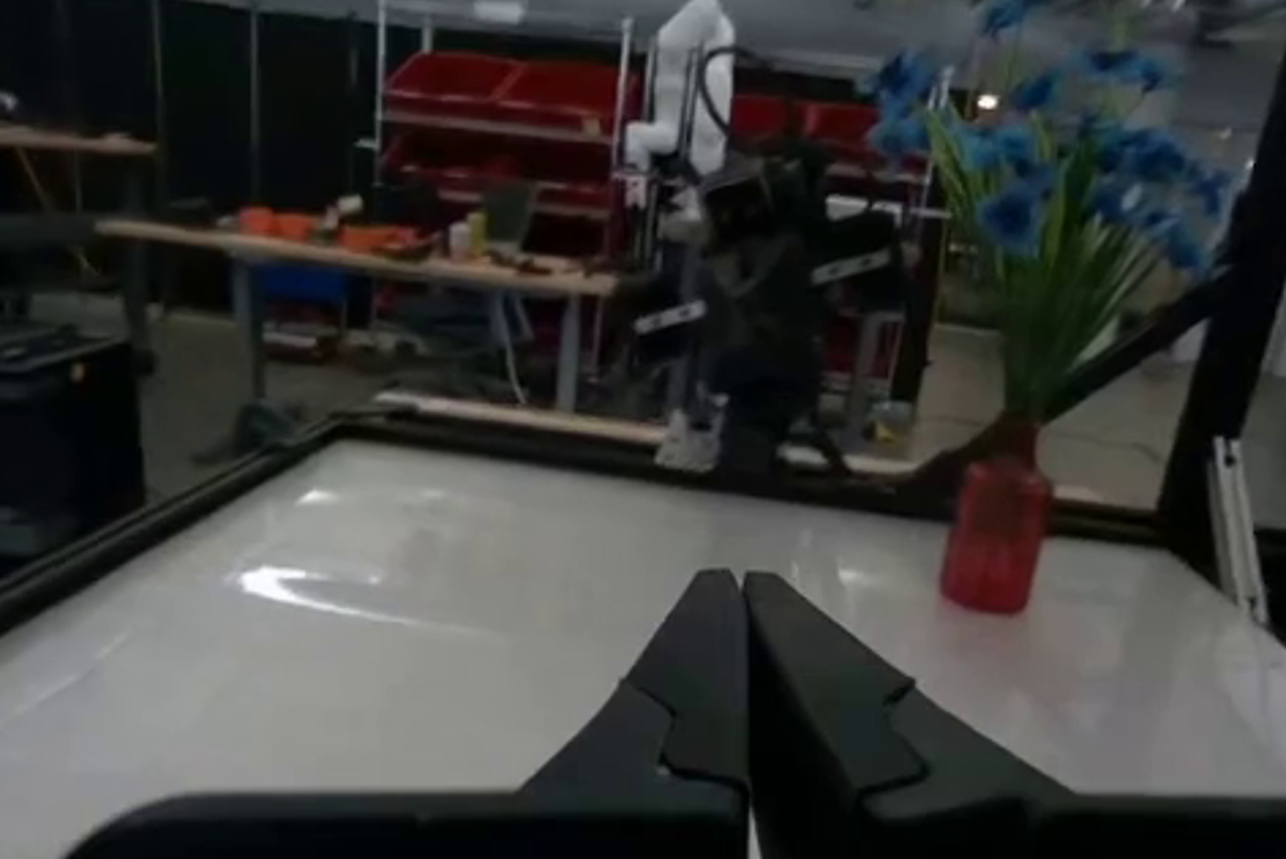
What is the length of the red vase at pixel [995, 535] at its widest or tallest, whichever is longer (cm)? About 12.9 cm
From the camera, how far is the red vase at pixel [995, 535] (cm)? About 58.0 cm
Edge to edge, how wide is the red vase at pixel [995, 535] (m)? About 0.055 m
